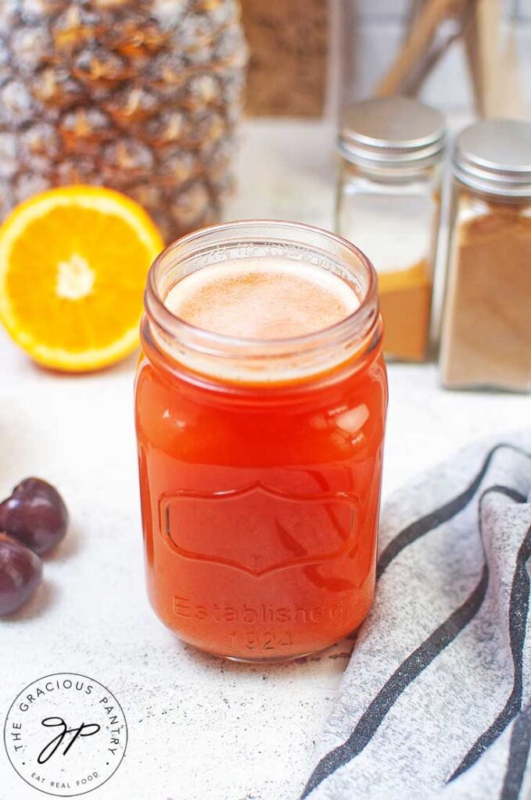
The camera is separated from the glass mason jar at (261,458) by 48 centimeters.
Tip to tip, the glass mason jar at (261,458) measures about 13 centimeters.
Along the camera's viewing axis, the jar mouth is 54 centimeters out.
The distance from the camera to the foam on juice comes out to 52 centimeters.
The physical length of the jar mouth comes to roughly 7 centimeters.
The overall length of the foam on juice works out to 6 centimeters.
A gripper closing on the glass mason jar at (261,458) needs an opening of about 7 centimeters.
